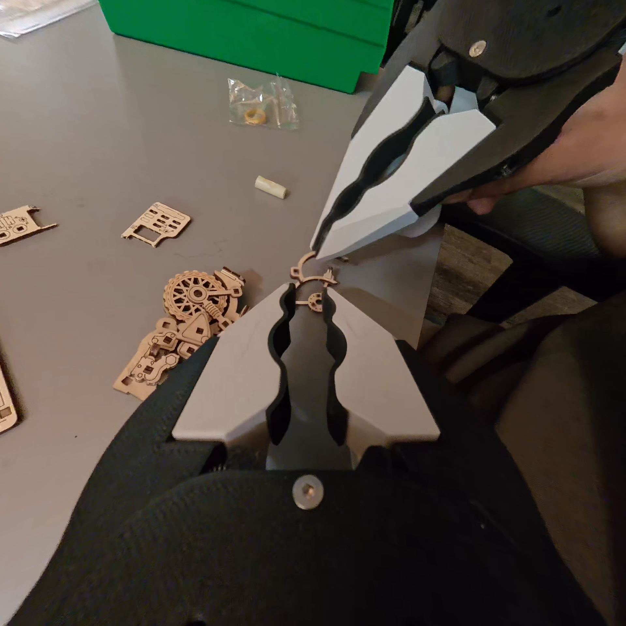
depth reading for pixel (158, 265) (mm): 176
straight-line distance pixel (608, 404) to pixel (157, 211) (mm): 296
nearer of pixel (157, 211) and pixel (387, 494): pixel (387, 494)
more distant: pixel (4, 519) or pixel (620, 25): pixel (4, 519)
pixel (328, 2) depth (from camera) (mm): 248
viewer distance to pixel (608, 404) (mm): 135
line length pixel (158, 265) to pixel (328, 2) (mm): 295
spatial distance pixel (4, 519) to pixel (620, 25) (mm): 293
